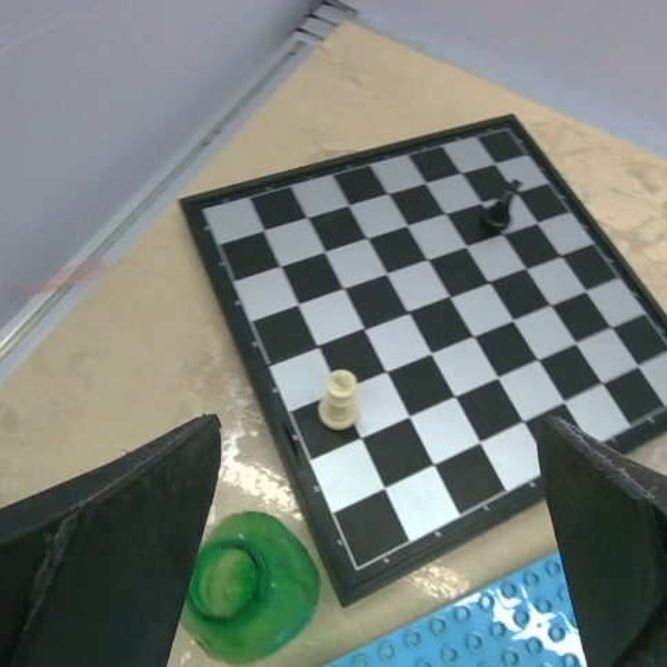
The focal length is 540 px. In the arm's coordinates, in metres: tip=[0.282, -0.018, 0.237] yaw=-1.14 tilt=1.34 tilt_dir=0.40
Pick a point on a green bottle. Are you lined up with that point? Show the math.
Green bottle: at (254, 584)
Where the gripper would land if lowered vertically: (346, 537)
Error right in the picture ~ -0.043 m
Error up in the picture ~ -0.031 m
Picture right, in the arm's axes = (cos(yaw), sin(yaw)) = (cos(-1.14), sin(-1.14)) = (0.418, -0.909)
Picture up, in the arm's axes = (-sin(yaw), cos(yaw)) = (0.909, 0.418)
Move = error right * picture right + error up * picture up = -0.043 * (0.418, -0.909) + (-0.031) * (0.909, 0.418) = (-0.046, 0.026) m
Goal = tip + move = (0.282, -0.018) + (-0.046, 0.026) = (0.236, 0.008) m
Length of the move = sqrt((-0.046)**2 + 0.026**2) = 0.053 m
Lined up (within 0.02 m)? 0.053 >= 0.02, so no
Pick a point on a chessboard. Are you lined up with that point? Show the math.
Chessboard: at (357, 263)
Where the gripper would land if lowered vertically: (346, 537)
Error right in the picture ~ -0.002 m
Error up in the picture ~ 0.197 m
Picture right, in the arm's axes = (cos(yaw), sin(yaw)) = (cos(-1.14), sin(-1.14)) = (0.418, -0.909)
Picture up, in the arm's axes = (-sin(yaw), cos(yaw)) = (0.909, 0.418)
Move = error right * picture right + error up * picture up = -0.002 * (0.418, -0.909) + 0.197 * (0.909, 0.418) = (0.178, 0.084) m
Goal = tip + move = (0.282, -0.018) + (0.178, 0.084) = (0.460, 0.066) m
Length of the move = sqrt(0.178**2 + 0.084**2) = 0.197 m
Lined up (within 0.02 m)? 0.197 >= 0.02, so no
